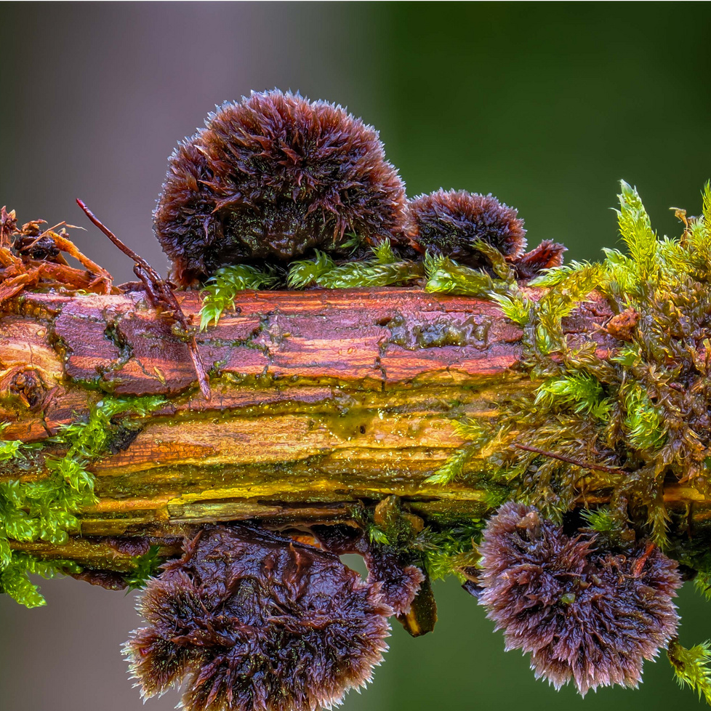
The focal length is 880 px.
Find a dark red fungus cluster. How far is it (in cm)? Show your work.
Position in the image: (313, 197)
Endpoints: (168, 175), (562, 248)
Apparent span = √((562 − 168)² + (248 − 175)²) = 401 px
Actual span ≈ 3.0 cm
Distance from the camera = focal length × actual span / apparent span = 880 × 3.0 / 401 = 6.6 cm
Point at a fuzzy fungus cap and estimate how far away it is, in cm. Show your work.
Position in the image: (257, 632)
Endpoints: (131, 635), (389, 629)
Apparent span = √((389 − 131)² + (635 − 629)²) = 258 px
Actual span ≈ 1.8 cm
Distance from the camera = focal length × actual span / apparent span = 880 × 1.8 / 258 = 6.1 cm
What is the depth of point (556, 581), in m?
0.061
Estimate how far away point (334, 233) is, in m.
0.068
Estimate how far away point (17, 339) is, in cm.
6.4
